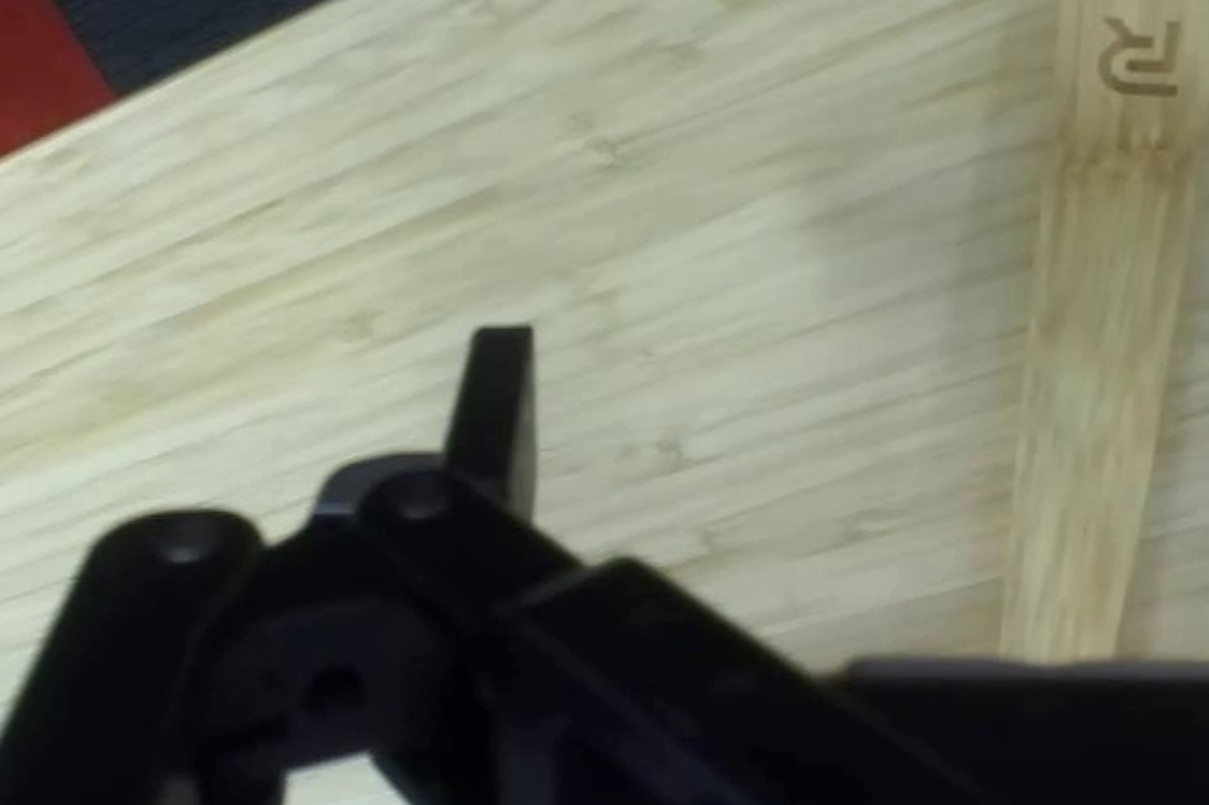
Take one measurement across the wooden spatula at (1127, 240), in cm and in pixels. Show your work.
Actual size ~ 2.3 cm
Edges: (1039, 230), (1189, 248)
Size in the image = sqrt((1189 - 1039)**2 + (248 - 230)**2) = 151 px
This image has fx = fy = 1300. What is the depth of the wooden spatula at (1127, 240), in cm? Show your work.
Distance = focal length * actual size / size in the image = 1300 * 2.3 / 151 = 19.8 cm
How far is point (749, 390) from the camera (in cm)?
25.7
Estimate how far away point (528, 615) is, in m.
0.092
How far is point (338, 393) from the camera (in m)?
0.269
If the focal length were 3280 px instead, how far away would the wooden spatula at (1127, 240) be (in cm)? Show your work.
Distance = focal length * actual size / size in the image = 3280 * 2.3 / 151 = 50.0 cm
